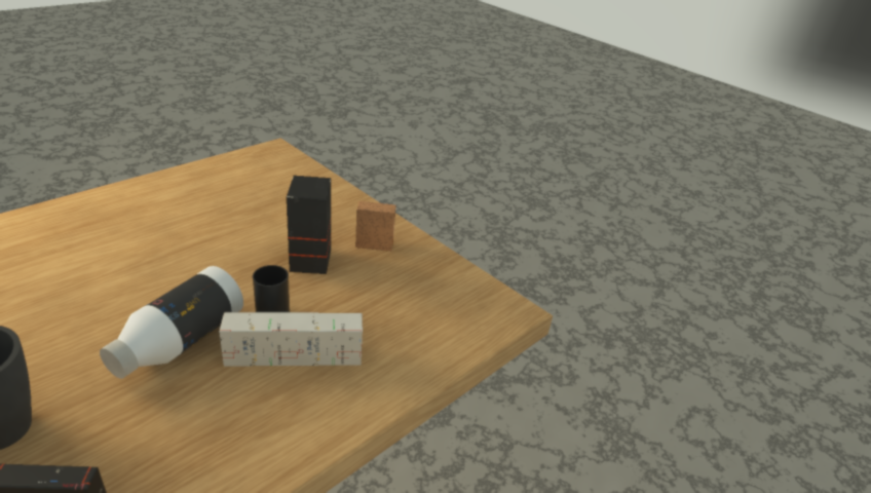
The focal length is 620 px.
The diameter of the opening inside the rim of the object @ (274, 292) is 3.1 cm.
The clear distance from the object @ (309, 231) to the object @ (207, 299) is 8.4 cm.
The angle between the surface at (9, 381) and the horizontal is 86 degrees.
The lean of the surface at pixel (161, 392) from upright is 90 degrees.
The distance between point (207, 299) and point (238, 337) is 5.1 cm.
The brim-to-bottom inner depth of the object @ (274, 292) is 4.3 cm.
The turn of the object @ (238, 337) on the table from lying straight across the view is 6 degrees.
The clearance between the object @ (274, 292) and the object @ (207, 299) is 1.0 cm.
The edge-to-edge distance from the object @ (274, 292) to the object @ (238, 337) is 2.6 cm.
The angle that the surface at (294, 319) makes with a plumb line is 90 degrees.
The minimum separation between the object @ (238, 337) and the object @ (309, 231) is 11.1 cm.
